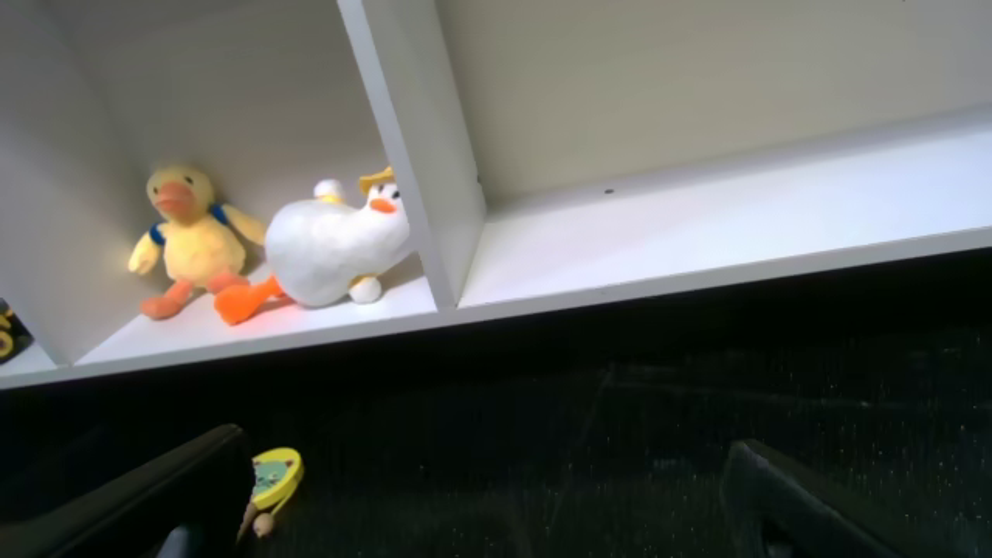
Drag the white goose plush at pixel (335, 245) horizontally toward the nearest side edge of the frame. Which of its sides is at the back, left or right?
right
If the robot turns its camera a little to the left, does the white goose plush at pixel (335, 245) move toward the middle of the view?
yes
